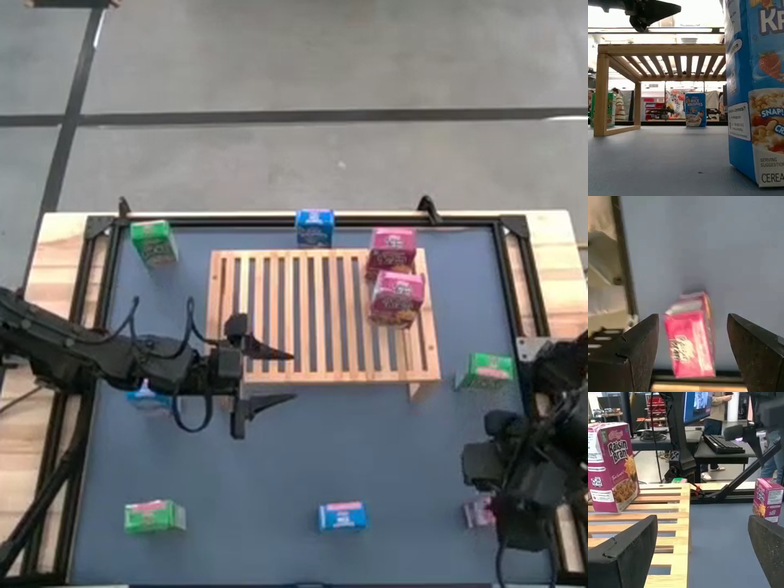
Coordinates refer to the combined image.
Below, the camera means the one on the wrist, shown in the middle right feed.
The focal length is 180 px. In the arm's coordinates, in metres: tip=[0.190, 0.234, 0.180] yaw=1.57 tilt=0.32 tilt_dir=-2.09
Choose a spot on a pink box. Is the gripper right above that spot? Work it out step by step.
Pink box: at (690, 343)
Spot straight below the gripper: (719, 282)
Error right in the image ≈ -0.017 m
Error up in the image ≈ -0.043 m
Image right, in the arm's axes = (cos(yaw), sin(yaw)) = (cos(1.57), sin(1.57)) = (0.001, 1.000)
Image up, in the arm's axes = (-sin(yaw), cos(yaw)) = (-1.000, 0.001)
Move = error right · image right + error up · image up = -0.017 · (0.001, 1.000) + (-0.043) · (-1.000, 0.001) = (0.043, -0.017) m
Target = tip + move = (0.190, 0.234) + (0.043, -0.017) = (0.233, 0.217) m
Length of the move = √(0.043² + (-0.017)²) = 0.046 m
Lined up (within 0.02 m)? 0.046 ≥ 0.02, so no
